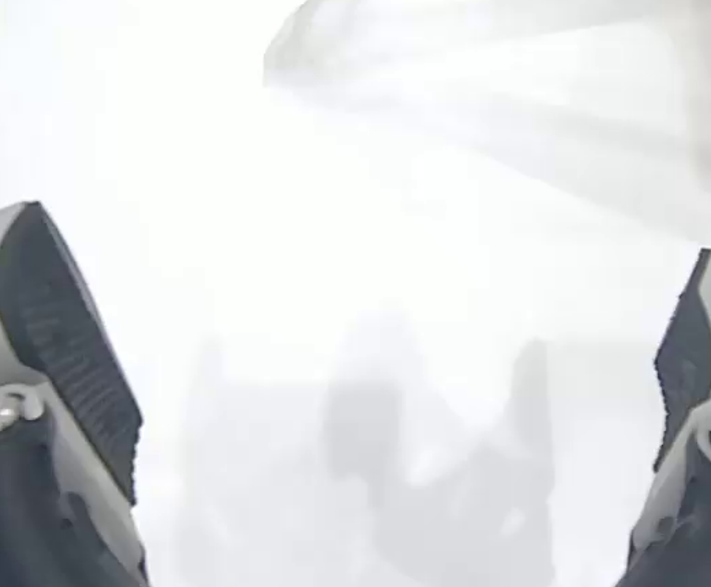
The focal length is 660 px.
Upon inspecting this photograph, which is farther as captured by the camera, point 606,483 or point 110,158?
point 110,158

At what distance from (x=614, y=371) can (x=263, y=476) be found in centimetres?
12.0

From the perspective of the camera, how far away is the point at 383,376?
0.740ft

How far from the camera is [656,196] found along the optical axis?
8.96 inches

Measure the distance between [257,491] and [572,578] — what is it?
100mm

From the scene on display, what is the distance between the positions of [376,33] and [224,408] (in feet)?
0.536

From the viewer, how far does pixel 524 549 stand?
0.665ft

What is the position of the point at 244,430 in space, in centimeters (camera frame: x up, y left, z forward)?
(-4.6, 3.8, 22.8)

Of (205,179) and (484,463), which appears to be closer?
(484,463)

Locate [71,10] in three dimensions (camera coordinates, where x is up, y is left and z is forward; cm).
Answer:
(13.5, 13.6, 30.0)

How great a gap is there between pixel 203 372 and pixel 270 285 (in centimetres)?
3.9

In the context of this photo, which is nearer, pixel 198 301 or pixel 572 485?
pixel 572 485

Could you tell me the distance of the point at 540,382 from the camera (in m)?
0.216

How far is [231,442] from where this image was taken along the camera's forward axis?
227mm

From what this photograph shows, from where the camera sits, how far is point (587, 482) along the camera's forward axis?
205mm

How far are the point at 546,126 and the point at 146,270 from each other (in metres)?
0.162

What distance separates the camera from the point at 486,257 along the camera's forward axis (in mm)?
232

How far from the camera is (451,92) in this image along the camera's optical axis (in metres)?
0.254

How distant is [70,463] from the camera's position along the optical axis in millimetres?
87

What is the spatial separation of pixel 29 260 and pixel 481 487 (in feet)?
0.515

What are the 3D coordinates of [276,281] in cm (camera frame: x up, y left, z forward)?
(0.5, 2.9, 24.3)
